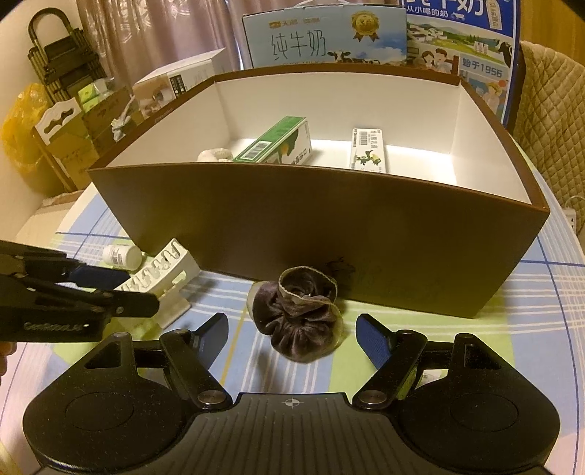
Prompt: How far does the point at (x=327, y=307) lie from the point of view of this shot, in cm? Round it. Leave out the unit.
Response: 17

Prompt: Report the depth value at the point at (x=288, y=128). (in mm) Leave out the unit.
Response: 293

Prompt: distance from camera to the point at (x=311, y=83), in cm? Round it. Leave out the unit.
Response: 31

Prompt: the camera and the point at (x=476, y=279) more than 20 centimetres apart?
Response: Nope

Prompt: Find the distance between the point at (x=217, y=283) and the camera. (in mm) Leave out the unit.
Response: 243

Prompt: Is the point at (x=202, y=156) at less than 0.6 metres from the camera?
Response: Yep

